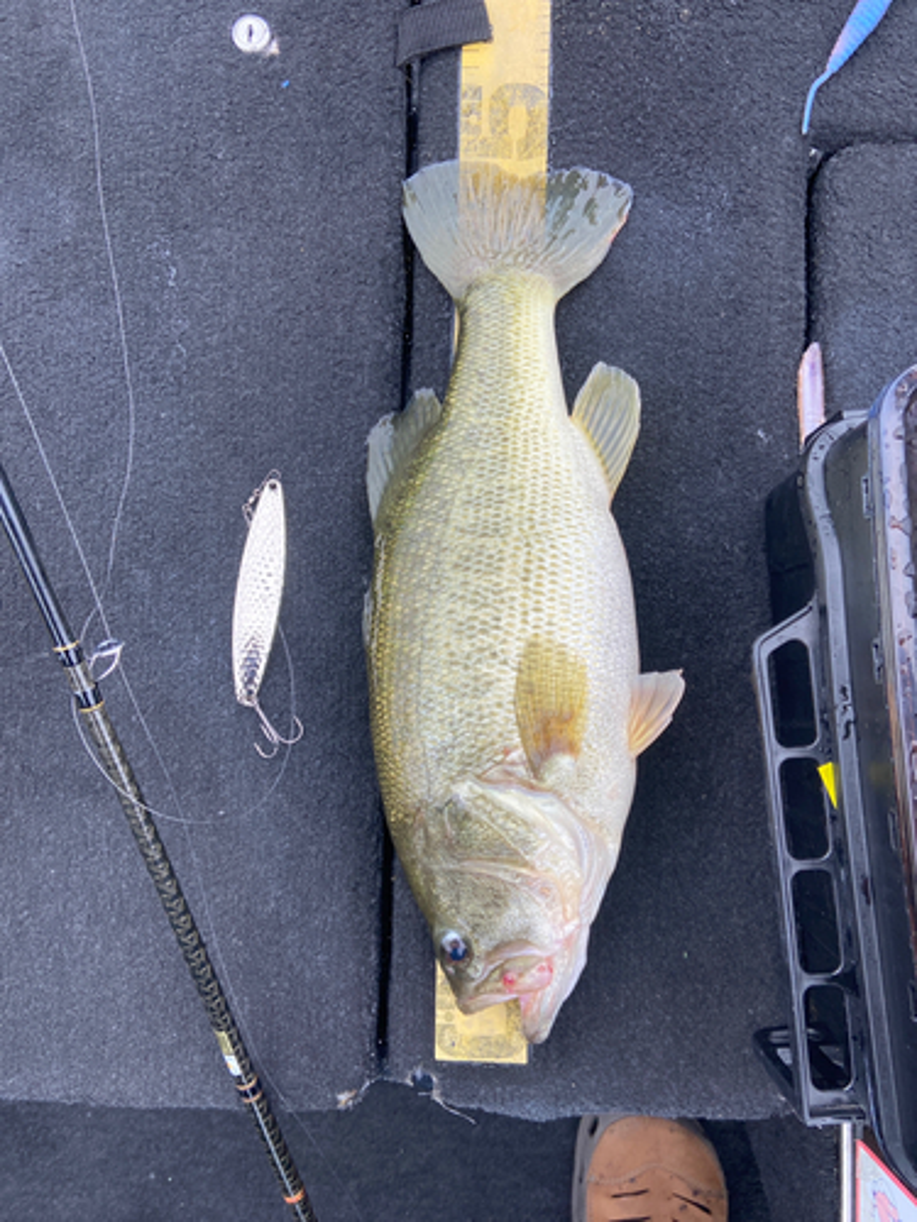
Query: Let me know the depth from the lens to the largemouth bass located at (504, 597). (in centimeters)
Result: 57 centimeters
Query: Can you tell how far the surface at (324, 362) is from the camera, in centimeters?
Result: 72 centimeters
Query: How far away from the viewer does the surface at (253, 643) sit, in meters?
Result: 0.70 meters
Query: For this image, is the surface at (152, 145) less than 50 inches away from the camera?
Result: yes
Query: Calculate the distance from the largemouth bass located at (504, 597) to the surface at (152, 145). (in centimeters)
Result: 46 centimeters
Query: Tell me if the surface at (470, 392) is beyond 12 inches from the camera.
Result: yes
